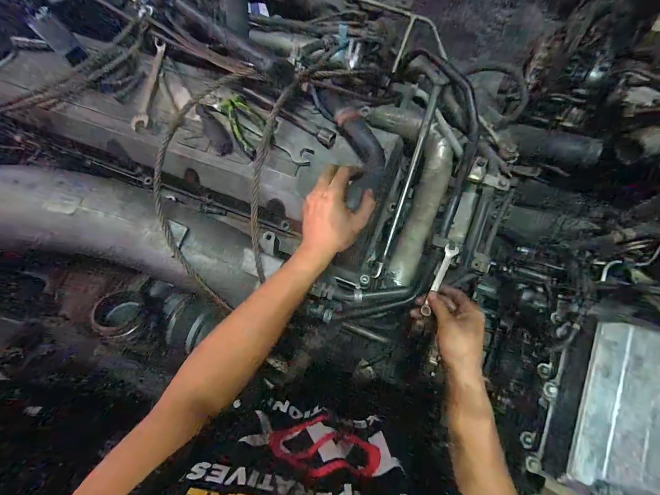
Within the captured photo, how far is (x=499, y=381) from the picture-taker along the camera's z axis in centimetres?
74.3

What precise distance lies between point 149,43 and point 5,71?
1.096ft

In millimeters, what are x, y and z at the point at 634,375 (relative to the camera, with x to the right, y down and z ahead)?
(455, 192, 439)

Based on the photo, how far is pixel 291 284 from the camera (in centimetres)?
39.0

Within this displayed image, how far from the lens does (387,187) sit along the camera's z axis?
1.768 ft

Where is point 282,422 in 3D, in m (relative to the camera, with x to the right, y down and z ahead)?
(-0.055, 0.203, 0.342)

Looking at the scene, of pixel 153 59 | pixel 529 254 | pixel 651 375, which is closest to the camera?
pixel 651 375

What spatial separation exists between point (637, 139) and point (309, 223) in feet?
4.044

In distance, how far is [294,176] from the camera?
48.0 cm

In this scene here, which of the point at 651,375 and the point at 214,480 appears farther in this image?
the point at 651,375

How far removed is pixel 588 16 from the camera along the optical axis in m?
0.973

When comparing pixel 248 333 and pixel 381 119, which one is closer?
pixel 248 333

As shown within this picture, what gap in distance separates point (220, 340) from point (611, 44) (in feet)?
4.633

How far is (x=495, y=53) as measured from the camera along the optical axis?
1.314m

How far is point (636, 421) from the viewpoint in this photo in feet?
1.382

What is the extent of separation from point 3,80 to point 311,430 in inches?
35.33

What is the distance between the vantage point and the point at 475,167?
517 mm

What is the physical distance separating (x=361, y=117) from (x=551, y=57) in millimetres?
1144

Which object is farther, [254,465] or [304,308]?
[304,308]

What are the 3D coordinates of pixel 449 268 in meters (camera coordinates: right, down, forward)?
(0.208, 0.036, 0.510)

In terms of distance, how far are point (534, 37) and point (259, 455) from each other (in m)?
1.616

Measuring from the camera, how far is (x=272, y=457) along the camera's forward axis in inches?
10.42

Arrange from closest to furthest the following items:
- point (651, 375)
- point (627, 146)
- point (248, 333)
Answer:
point (248, 333) < point (651, 375) < point (627, 146)
